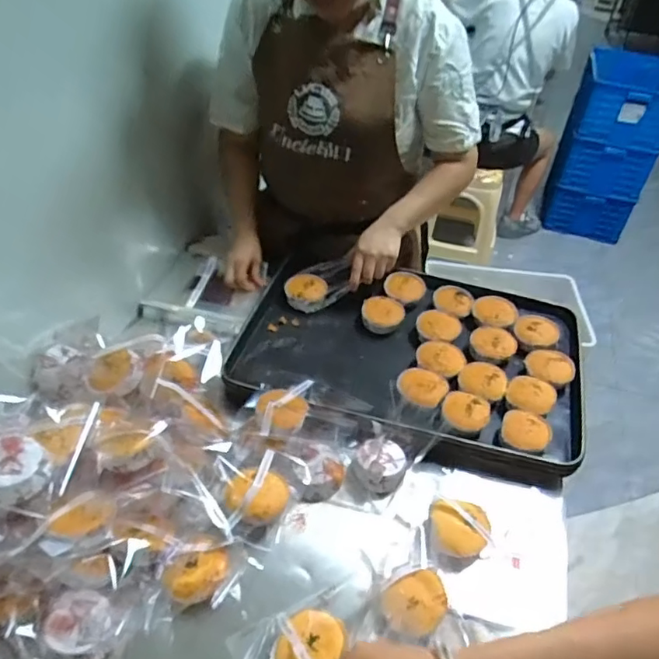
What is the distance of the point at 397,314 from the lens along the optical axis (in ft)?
3.325

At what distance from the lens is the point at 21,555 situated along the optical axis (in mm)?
592

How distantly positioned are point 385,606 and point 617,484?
4.258ft

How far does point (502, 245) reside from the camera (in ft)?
8.186

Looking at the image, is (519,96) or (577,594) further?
(519,96)

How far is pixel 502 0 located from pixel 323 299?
59.59 inches

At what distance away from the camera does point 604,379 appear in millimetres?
1941

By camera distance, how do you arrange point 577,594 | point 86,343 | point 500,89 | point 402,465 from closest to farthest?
point 402,465 → point 86,343 → point 577,594 → point 500,89

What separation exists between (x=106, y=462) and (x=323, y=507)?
291 millimetres

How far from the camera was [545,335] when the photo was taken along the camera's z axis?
0.971 metres

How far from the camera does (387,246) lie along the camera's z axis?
1000mm

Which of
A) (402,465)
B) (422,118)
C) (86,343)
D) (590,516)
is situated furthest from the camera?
(590,516)

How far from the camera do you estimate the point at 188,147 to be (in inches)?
42.74

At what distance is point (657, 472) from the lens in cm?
164.8

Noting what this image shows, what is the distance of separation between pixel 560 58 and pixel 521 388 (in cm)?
179.8

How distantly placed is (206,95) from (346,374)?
1.877 feet

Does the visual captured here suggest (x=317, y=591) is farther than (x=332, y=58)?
No

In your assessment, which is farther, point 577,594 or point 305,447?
point 577,594

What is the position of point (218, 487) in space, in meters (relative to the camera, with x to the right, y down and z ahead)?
(-0.144, 0.209, 0.713)

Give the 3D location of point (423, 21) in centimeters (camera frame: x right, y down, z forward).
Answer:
(15.6, -50.0, 91.5)

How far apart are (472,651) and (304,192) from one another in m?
0.875

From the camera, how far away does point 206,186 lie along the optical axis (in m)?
1.122

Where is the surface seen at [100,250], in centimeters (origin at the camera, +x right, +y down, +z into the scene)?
(-47.4, -16.0, 118.4)
